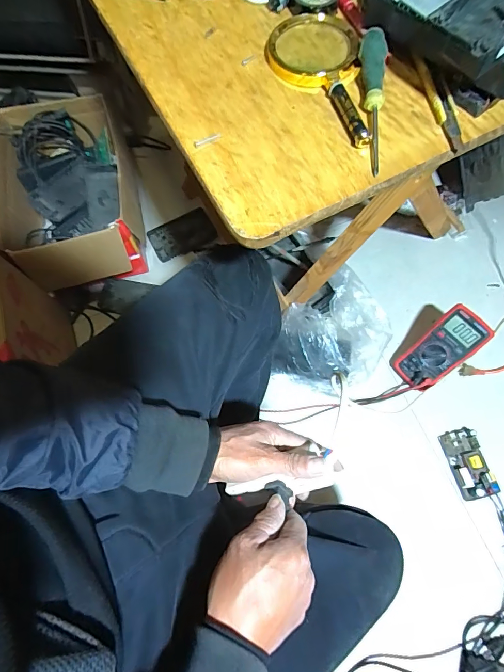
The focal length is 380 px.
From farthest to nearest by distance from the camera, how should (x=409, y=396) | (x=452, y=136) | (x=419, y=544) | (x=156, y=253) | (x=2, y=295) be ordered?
(x=156, y=253) → (x=409, y=396) → (x=419, y=544) → (x=2, y=295) → (x=452, y=136)

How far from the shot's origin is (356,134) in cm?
34.5

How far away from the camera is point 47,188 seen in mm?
842

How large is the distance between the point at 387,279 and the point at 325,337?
28.8 centimetres

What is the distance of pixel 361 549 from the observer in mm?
467

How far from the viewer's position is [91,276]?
814mm

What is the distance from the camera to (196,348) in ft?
1.461

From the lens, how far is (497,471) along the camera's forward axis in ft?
2.448

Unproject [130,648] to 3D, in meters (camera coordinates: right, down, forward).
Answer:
(-0.103, 0.264, 0.322)

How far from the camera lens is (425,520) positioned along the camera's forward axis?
0.729 metres

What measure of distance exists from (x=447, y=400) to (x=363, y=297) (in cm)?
28.1

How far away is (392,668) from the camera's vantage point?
0.650 metres

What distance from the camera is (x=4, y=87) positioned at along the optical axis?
1126mm

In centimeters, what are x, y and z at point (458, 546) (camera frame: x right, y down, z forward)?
(37.9, 38.7, 70.1)

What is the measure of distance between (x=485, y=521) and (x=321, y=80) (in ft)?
2.577

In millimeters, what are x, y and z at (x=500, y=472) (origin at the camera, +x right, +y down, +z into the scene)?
(487, 266, 746)

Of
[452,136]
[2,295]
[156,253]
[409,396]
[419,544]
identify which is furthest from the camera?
[156,253]

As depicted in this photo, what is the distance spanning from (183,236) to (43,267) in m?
0.363

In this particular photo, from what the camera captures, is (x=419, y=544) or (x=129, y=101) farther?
(x=129, y=101)

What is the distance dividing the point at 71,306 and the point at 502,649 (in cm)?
107.5

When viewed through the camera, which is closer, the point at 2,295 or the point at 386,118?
the point at 386,118

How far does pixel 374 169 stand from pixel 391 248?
64.4 centimetres
